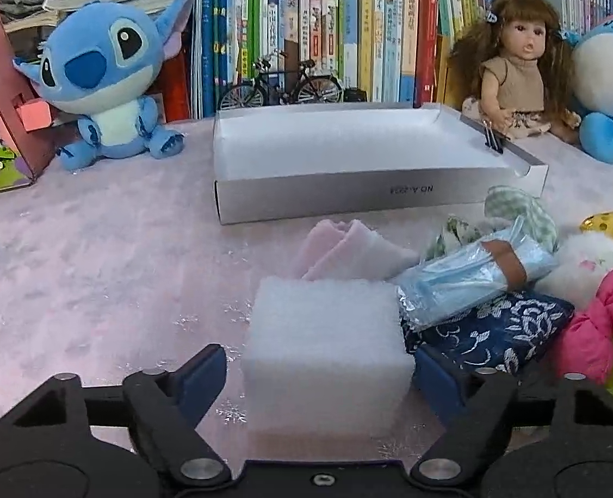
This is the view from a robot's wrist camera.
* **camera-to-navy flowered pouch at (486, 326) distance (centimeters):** 16.2
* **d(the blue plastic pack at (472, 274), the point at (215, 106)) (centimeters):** 47.1
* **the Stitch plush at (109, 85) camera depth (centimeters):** 36.2
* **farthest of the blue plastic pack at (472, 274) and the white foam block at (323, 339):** blue plastic pack
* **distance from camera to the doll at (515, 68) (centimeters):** 48.4
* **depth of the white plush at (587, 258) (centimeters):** 19.1
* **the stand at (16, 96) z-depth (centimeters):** 37.7
